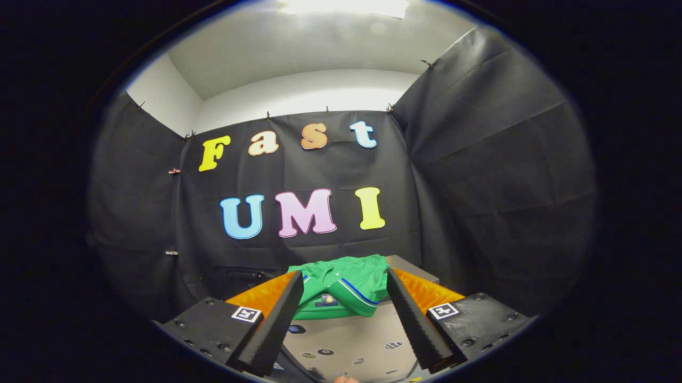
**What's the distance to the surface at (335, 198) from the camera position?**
~111.5 centimetres

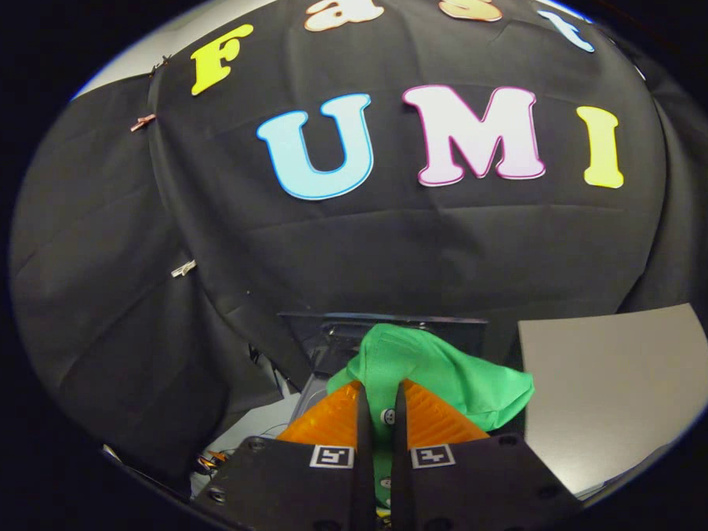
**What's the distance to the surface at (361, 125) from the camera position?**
~56.8 centimetres

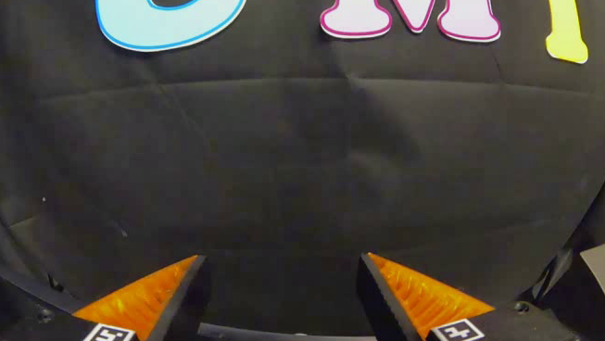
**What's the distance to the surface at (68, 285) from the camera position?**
~67.1 centimetres

